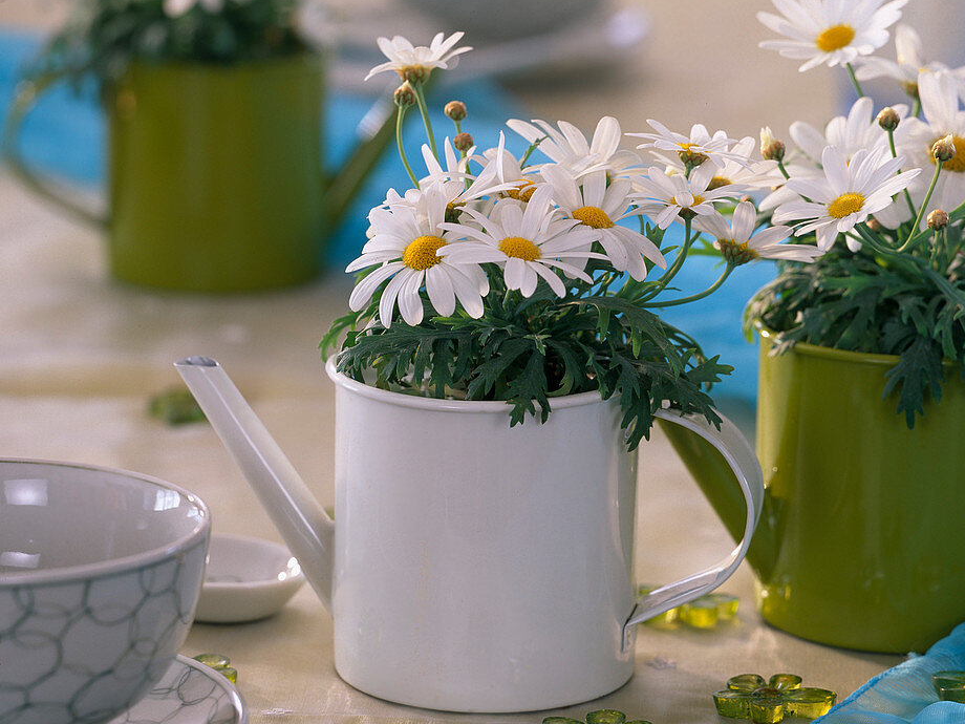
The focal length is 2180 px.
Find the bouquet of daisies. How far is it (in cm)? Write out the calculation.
Pixel: (551, 257)
Endpoints: (349, 268), (814, 247)
Size in pixels = sqrt((814 - 349)^2 + (268 - 247)^2) = 465 px
Real size: about 12.8 cm
Depth = focal length * real size / size in pixels = 2180 * 12.8 / 465 = 60.0 cm
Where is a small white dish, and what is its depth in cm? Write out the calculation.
Pixel: (245, 579)
Endpoints: (196, 604), (296, 558)
Size in pixels = sqrt((296 - 196)^2 + (604 - 558)^2) = 110 px
Real size: about 3.4 cm
Depth = focal length * real size / size in pixels = 2180 * 3.4 / 110 = 67.4 cm
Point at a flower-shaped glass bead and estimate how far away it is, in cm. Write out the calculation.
Pixel: (771, 699)
Endpoints: (713, 697), (837, 700)
Size in pixels = sqrt((837 - 713)^2 + (700 - 697)^2) = 124 px
Real size: about 3.5 cm
Depth = focal length * real size / size in pixels = 2180 * 3.5 / 124 = 61.5 cm
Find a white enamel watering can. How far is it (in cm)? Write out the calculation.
Pixel: (472, 543)
Endpoints: (176, 367), (712, 589)
Size in pixels = sqrt((712 - 176)^2 + (589 - 367)^2) = 580 px
Real size: about 16.1 cm
Depth = focal length * real size / size in pixels = 2180 * 16.1 / 580 = 60.5 cm
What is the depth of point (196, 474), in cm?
78.4
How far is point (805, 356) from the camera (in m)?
0.646
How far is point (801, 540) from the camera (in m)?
0.655
